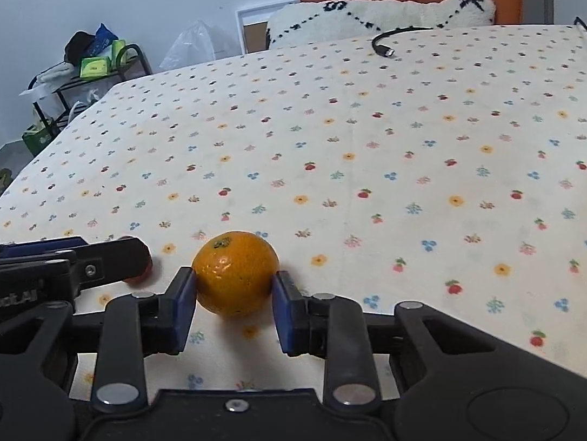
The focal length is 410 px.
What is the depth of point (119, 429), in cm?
4.9
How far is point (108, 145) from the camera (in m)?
0.374
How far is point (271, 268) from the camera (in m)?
0.147
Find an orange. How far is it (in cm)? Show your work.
Pixel: (235, 274)
Edges: (218, 315), (247, 232)
Size in pixels = sqrt((247 - 218)^2 + (315 - 232)^2) = 88 px
True size ≈ 3.3 cm
Depth = focal length * true size / size in pixels = 410 * 3.3 / 88 = 15.4 cm
